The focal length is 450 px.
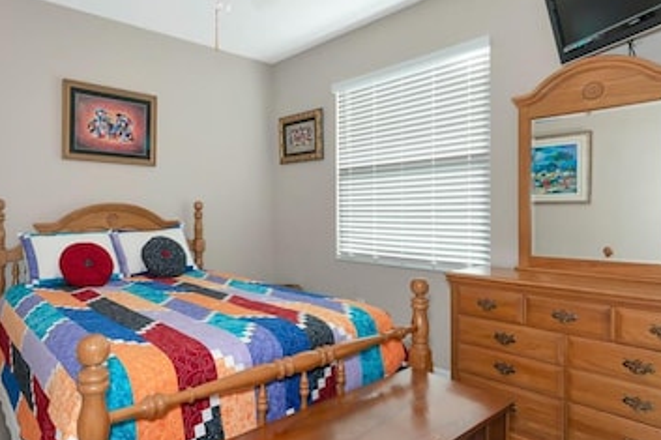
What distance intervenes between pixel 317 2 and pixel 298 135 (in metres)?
1.25

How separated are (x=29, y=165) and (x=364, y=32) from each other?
8.99 feet

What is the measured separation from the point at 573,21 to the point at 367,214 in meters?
1.81

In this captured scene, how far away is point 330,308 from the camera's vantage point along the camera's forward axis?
2133 mm

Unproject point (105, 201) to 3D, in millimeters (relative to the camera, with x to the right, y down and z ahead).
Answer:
(-1767, -146, 3212)

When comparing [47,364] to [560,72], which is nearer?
[47,364]

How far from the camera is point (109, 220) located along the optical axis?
3.17 meters

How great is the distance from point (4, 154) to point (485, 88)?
320 centimetres

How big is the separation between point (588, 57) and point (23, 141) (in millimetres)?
3431

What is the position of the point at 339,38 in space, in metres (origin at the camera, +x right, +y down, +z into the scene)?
(0.02, -1.54, 3.86)

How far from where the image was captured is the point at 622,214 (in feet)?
8.16

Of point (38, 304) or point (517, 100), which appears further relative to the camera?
point (517, 100)

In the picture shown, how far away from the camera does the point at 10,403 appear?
1.99 meters

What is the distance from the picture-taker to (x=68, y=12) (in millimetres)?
2974

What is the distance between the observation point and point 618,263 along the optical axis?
2.49 meters

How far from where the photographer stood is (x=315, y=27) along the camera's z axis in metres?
3.68

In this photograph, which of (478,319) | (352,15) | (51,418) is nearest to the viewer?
(51,418)

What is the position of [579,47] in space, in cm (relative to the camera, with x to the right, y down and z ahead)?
(121, -88, 255)

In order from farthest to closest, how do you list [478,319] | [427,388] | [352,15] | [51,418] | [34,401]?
[352,15], [478,319], [427,388], [34,401], [51,418]

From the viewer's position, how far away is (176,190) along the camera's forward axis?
3.69m

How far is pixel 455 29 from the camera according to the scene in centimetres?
315

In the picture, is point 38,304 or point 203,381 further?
point 38,304

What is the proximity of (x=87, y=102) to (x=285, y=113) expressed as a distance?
6.11ft
